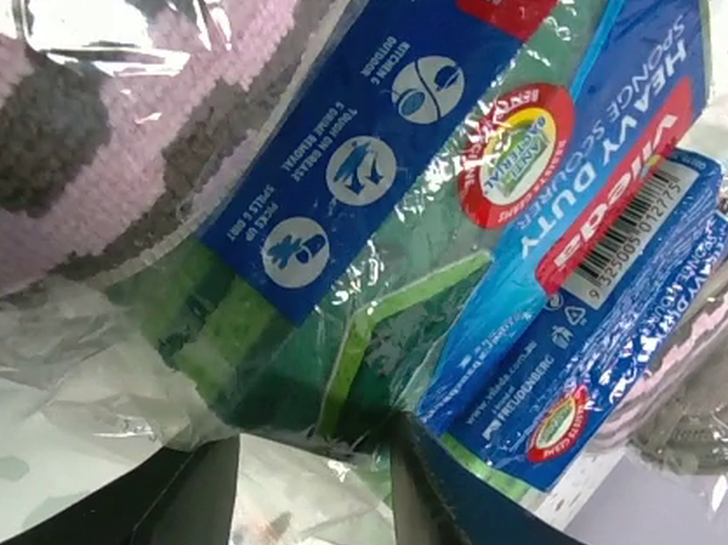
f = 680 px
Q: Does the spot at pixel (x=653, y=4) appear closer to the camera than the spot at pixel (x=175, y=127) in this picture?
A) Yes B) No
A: B
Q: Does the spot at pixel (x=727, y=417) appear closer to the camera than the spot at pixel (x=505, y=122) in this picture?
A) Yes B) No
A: B
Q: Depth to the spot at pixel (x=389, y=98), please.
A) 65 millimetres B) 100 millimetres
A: B
